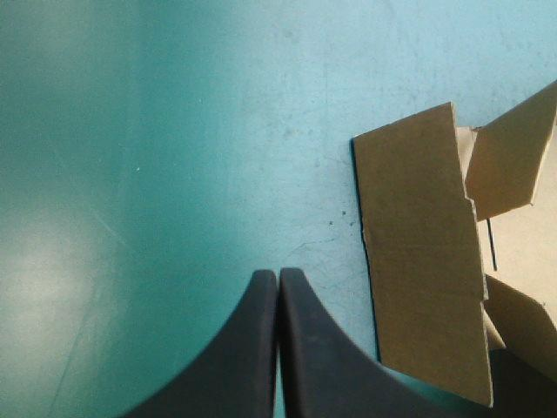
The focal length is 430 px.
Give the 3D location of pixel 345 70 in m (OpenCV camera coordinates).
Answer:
(0.058, -0.097, 0.357)

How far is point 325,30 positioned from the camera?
358 mm

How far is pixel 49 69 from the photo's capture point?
1.080 ft

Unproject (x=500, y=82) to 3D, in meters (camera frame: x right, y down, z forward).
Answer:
(0.193, -0.090, 0.371)

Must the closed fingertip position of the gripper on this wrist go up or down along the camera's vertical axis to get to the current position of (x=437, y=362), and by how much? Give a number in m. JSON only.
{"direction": "down", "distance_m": 0.083}

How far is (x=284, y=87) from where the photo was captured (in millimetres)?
348

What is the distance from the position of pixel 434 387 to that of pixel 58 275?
0.294 metres

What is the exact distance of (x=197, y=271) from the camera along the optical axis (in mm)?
324

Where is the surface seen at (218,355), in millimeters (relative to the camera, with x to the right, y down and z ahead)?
(-10, 29, 76)

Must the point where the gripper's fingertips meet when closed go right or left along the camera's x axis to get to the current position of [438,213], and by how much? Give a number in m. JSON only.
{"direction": "right", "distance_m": 0.101}

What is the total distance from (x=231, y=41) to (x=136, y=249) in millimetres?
180

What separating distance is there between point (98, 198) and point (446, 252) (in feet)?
0.806

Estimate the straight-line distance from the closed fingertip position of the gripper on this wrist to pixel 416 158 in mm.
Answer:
195

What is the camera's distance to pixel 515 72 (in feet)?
1.226

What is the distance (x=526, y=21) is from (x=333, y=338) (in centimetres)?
40.5

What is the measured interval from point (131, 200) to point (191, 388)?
277 millimetres

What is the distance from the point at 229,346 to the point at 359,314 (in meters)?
0.275

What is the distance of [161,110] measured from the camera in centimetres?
33.4

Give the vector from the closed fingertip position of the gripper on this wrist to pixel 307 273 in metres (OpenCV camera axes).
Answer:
(0.024, 0.035, 0.214)

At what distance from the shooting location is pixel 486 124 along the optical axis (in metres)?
0.365

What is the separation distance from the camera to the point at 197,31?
346mm

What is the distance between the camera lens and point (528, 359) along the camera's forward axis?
33.4cm
